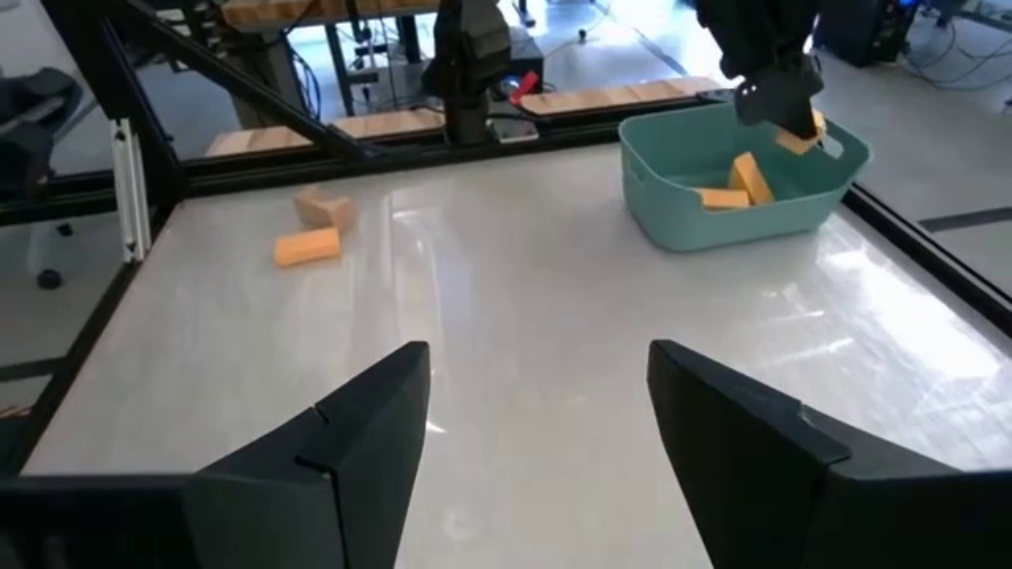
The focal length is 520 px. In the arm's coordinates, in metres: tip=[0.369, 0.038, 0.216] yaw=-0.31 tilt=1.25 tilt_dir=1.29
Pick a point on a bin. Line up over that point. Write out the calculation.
Bin: at (696, 223)
Where the gripper would land: below the picture
Offset right in the picture ≈ 0.142 m
Offset up in the picture ≈ 0.305 m
Picture right, in the arm's axes = (cos(yaw), sin(yaw)) = (cos(-0.31), sin(-0.31)) = (0.952, -0.305)
Picture up, in the arm's axes = (-sin(yaw), cos(yaw)) = (0.305, 0.952)
Move = offset right × picture right + offset up × picture up = 0.142 × (0.952, -0.305) + 0.305 × (0.305, 0.952) = (0.228, 0.247) m
Goal = tip + move = (0.369, 0.038) + (0.228, 0.247) = (0.597, 0.285) m
Distance to move = √(0.228² + 0.247²) = 0.336 m
Lined up already (within 0.02 m)? 0.336 ≥ 0.02, so no
